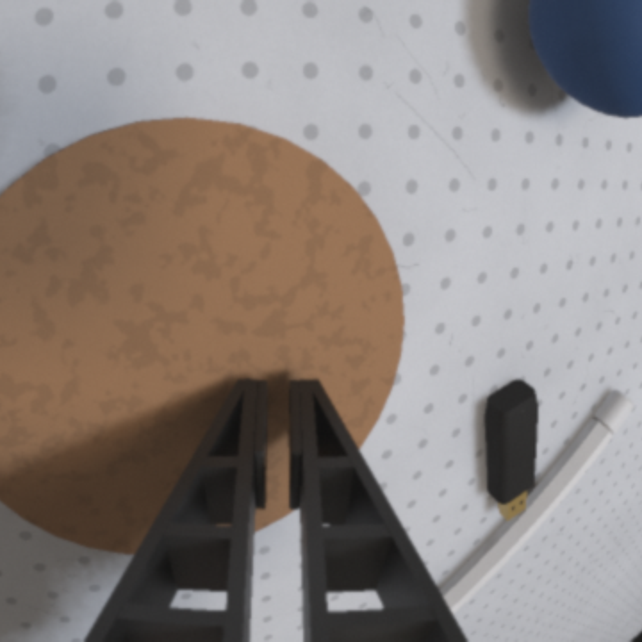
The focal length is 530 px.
* **end effector tip to the plug distance:** 73mm
* **pre-approach end effector alignment for the ball:** Right by 60mm; up by 72mm
* **distance from fingertips to the pencil:** 118mm
* **the coaster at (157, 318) lateral side relative to the gripper:** Left
* **the coaster vertical displacement from gripper boresight, wrist camera:** Up by 21mm
* **fingertip distance (the spot at (462, 352)):** 53mm
* **side shift to align with the spot at (567, 82):** Right by 57mm
* **end effector to the ball axial:** 8mm
